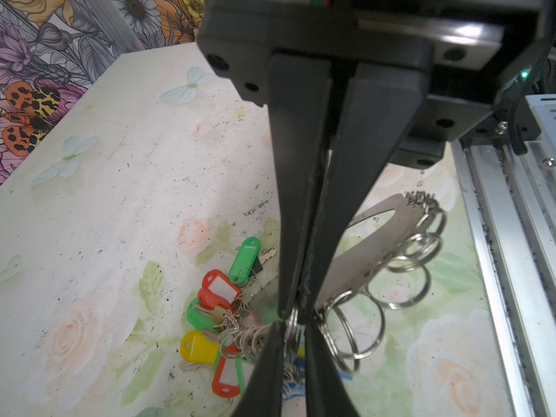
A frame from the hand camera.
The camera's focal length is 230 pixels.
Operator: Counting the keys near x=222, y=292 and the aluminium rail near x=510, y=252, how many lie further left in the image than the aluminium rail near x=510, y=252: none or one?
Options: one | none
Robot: one
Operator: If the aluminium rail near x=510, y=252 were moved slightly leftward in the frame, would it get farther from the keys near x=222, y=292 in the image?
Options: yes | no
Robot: no
